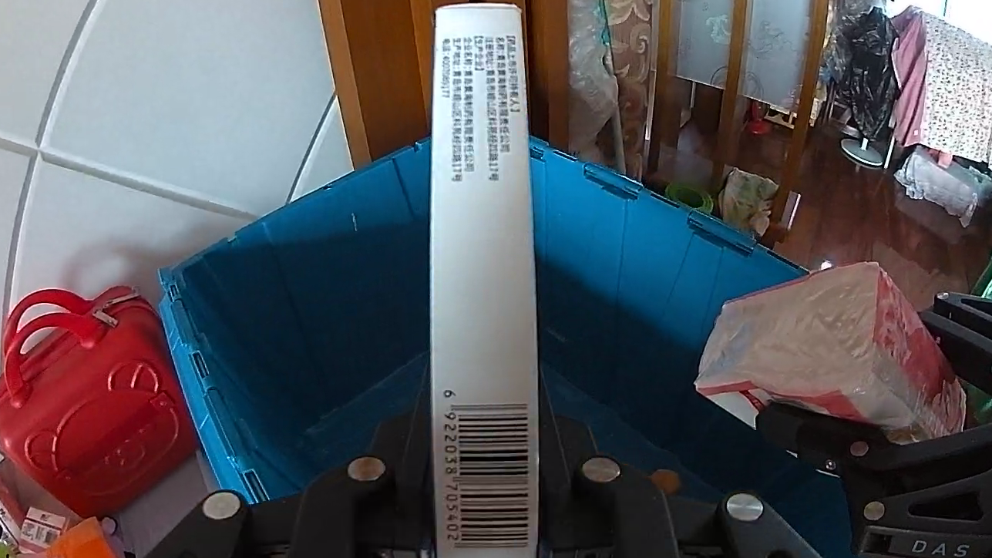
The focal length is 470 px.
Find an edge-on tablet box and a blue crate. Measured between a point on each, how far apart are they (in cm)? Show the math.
Edge-on tablet box: at (485, 277), depth: about 8.7 cm
Blue crate: at (265, 323), depth: about 47.2 cm
Difference across the image: about 24.0 cm
Depth difference = 47.2 - 8.7 = 38.5 cm
Distance = sqrt(difference across the image^2 + depth difference^2) = sqrt(24.0^2 + 38.5^2) = 45.4 cm
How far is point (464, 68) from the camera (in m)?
0.095
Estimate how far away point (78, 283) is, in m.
0.466
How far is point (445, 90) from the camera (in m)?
0.094
